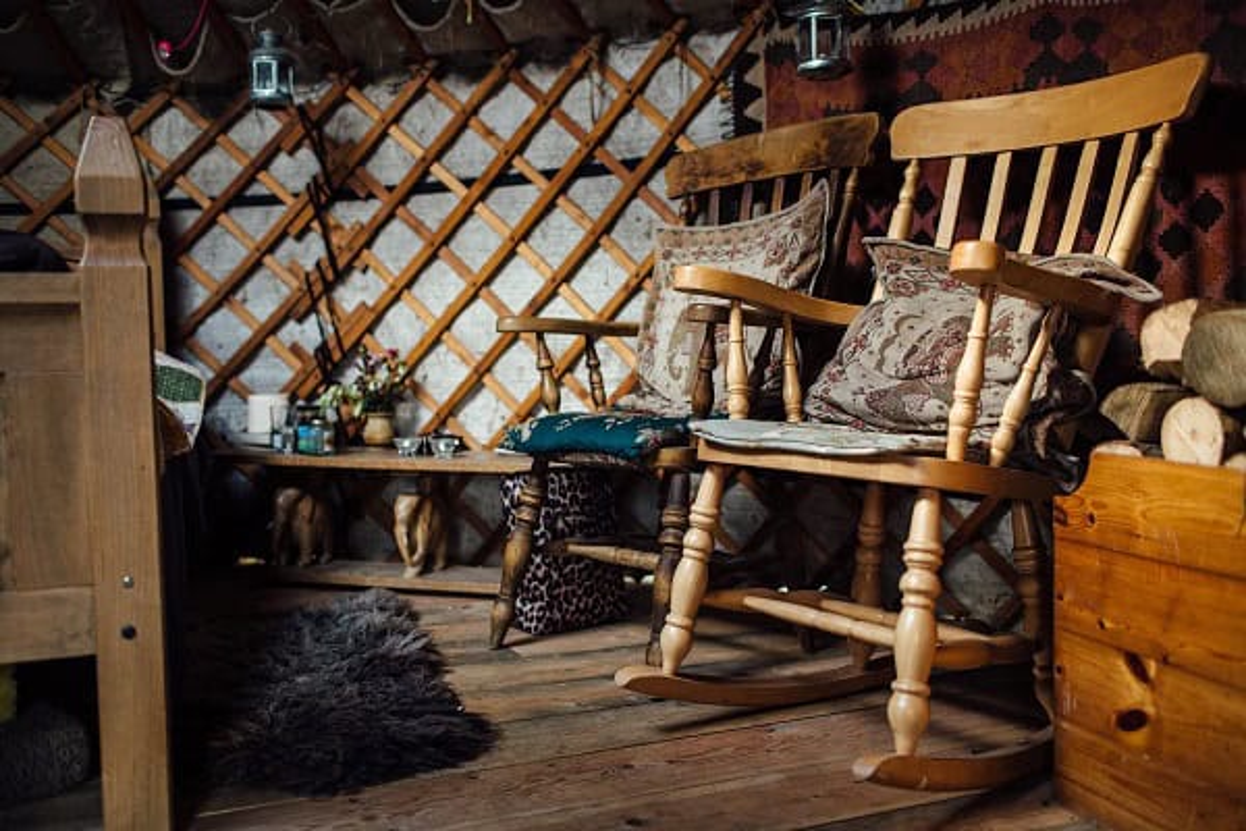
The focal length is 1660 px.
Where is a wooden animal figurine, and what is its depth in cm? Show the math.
Pixel: (300, 528)
Opposite edges: (293, 487), (308, 564)
Size in the image = sqrt((308 - 293)**2 + (564 - 487)**2) = 78 px
True size ~ 18.3 cm
Depth = focal length * true size / size in the image = 1660 * 18.3 / 78 = 389.5 cm
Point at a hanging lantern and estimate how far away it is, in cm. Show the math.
Pixel: (273, 71)
Opposite edges: (268, 30), (275, 104)
Size in the image = sqrt((275 - 268)**2 + (104 - 30)**2) = 74 px
True size ~ 17.6 cm
Depth = focal length * true size / size in the image = 1660 * 17.6 / 74 = 394.8 cm
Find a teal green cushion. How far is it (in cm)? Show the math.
Pixel: (597, 435)
Opposite edges: (503, 439), (686, 431)
Size in the image = sqrt((686 - 503)**2 + (439 - 431)**2) = 183 px
True size ~ 32.1 cm
Depth = focal length * true size / size in the image = 1660 * 32.1 / 183 = 291.2 cm
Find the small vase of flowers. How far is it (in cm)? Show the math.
Pixel: (370, 393)
Opposite edges: (364, 441), (387, 350)
Size in the image = sqrt((387 - 364)**2 + (441 - 350)**2) = 94 px
True size ~ 23.0 cm
Depth = focal length * true size / size in the image = 1660 * 23.0 / 94 = 406.2 cm
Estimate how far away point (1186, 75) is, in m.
2.738
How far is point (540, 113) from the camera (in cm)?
401.2
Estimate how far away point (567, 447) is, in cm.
295.3
